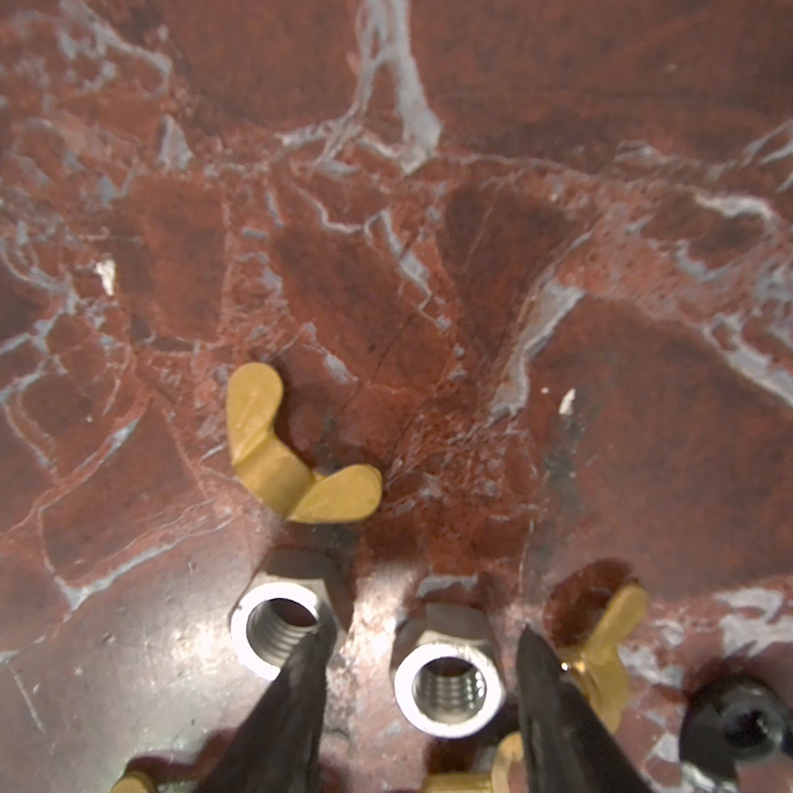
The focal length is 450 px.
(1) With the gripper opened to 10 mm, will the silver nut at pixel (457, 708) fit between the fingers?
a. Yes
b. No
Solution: b
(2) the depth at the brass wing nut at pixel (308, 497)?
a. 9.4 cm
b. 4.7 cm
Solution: a
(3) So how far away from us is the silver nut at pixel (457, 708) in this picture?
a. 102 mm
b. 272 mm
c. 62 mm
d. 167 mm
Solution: a
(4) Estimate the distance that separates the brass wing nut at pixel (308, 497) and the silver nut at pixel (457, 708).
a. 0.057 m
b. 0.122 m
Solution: a
